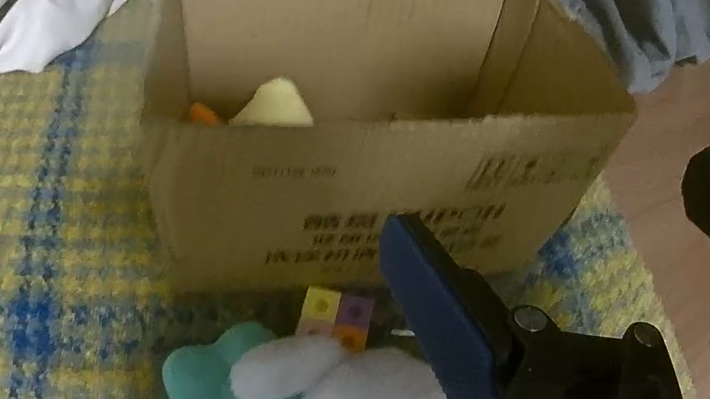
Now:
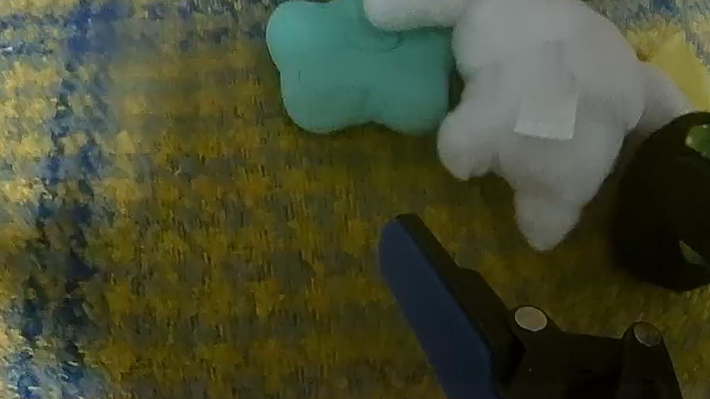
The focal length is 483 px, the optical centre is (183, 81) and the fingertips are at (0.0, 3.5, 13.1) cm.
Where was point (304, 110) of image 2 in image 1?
out of view
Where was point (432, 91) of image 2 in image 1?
out of view
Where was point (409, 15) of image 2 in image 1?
out of view
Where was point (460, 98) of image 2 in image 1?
out of view
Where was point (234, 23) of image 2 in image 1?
[142, 335]
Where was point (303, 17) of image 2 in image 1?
[187, 372]
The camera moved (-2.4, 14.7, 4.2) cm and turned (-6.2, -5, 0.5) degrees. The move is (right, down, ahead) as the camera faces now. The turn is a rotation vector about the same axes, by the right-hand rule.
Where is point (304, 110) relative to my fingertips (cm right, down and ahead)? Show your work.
Match in image 1: out of view, so can't triangulate
Depth ~ 16.6 cm
Right of the camera = (x - centre x) * depth / focal length = (304 - 183) * 16.6 / 483 = 4.2 cm
Down from the camera = (y - centre y) * depth / focal length = (110 - 81) * 16.6 / 483 = 1.0 cm
Offset = (right, down, depth) - fingertips = (4.2, 1.0, 16.6) - (0.0, 3.5, 13.1) = (4.2, -2.5, 3.5) cm
Would closing now pinch that exact spot? no
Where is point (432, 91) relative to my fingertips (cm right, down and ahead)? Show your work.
Match in image 1: out of view, so can't triangulate
Depth ~ 15.3 cm
Right of the camera ~ 8.7 cm
Down from the camera ~ 0.3 cm
Offset = (right, down, depth) - fingertips = (8.7, 0.3, 15.3) - (0.0, 3.5, 13.1) = (8.7, -3.2, 2.2) cm
Would closing now pinch that exact spot? no
